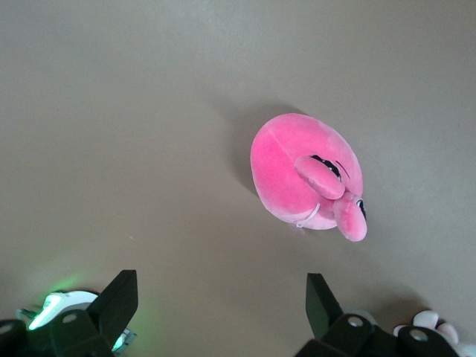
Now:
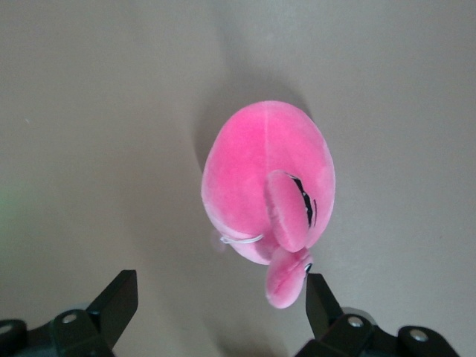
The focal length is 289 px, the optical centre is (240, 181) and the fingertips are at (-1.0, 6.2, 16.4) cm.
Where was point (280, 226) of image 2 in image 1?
[319, 186]
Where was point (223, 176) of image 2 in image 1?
[271, 185]
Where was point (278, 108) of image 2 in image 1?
[276, 123]
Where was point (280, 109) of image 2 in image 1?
[277, 122]
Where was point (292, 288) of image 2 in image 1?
[357, 221]
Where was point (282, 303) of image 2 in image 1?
[358, 235]
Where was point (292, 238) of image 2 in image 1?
[331, 188]
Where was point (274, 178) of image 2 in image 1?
[299, 163]
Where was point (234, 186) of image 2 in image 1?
[281, 186]
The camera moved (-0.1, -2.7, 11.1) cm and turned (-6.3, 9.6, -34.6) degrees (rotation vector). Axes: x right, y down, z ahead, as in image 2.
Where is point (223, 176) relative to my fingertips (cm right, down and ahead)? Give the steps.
Match in image 1: (271, 185)
Lens distortion: small
Without the rotation = (271, 185) rotated by (6.3, -9.6, 34.6) degrees = (227, 158)
Parallax in y = 158 - 176 = -18 px
Pixels from centre = 158 - 181 = -23 px
Depth = (focal length · move down - pixels from centre · move ahead) / parallax = (289 · (-2.7) - (-23) · 11.1) / (-18) = (-780.3 - (-255.3)) / (-18) = -525 / (-18) = 29.2 cm
Right of the camera = (x - centre x) · depth / focal length = (223 - 240) · 29.2 / 289 = -1.7 cm
Down from the camera = (y - centre y) · depth / focal length = (176 - 181) · 29.2 / 289 = -0.5 cm
From the fingertips = (right, down, depth) - fingertips = (-1.7, -0.5, 29.2) - (-1.0, 6.2, 16.4) = (-0.7, -6.7, 12.8) cm
Between the fingers? no
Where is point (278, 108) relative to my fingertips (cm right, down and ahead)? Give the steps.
Match in image 1: (276, 123)
Lens distortion: small, but the point shifts too little to triangulate reliably
Estimated depth ≈ 29.0 cm
Right of the camera = (x - centre x) · depth / focal length = (278 - 240) · 29.0 / 289 = 3.8 cm
Down from the camera = (y - centre y) · depth / focal length = (108 - 181) · 29.0 / 289 = -7.3 cm
From the fingertips = (right, down, depth) - fingertips = (3.8, -7.3, 29.0) - (-1.0, 6.2, 16.4) = (4.8, -13.5, 12.6) cm
Between the fingers? no
